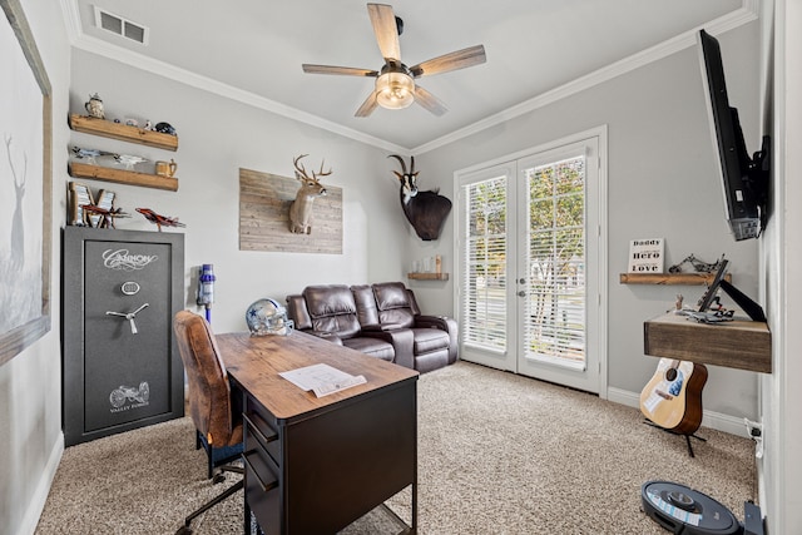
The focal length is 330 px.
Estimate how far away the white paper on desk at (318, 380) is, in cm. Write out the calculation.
Edges: (280, 373), (366, 382)
Physical size: about 37.6 cm
Apparent size = sqrt((366 - 280)^2 + (382 - 373)^2) = 86 px
Distance from the camera = focal length * physical size / apparent size = 330 * 37.6 / 86 = 144.3 cm
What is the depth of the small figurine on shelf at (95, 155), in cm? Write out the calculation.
Edges: (69, 150), (121, 158)
Physical size: about 41.5 cm
Apparent size = sqrt((121 - 69)^2 + (158 - 150)^2) = 53 px
Distance from the camera = focal length * physical size / apparent size = 330 * 41.5 / 53 = 258.4 cm
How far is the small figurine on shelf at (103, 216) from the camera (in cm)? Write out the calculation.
Edges: (81, 212), (130, 216)
Physical size: about 37.8 cm
Apparent size = sqrt((130 - 81)^2 + (216 - 212)^2) = 49 px
Distance from the camera = focal length * physical size / apparent size = 330 * 37.8 / 49 = 254.6 cm
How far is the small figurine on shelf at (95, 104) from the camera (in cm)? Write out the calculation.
Edges: (95, 92), (95, 118)
Physical size: about 20.2 cm
Apparent size = 118 - 92 = 26 px
Distance from the camera = focal length * physical size / apparent size = 330 * 20.2 / 26 = 256.4 cm
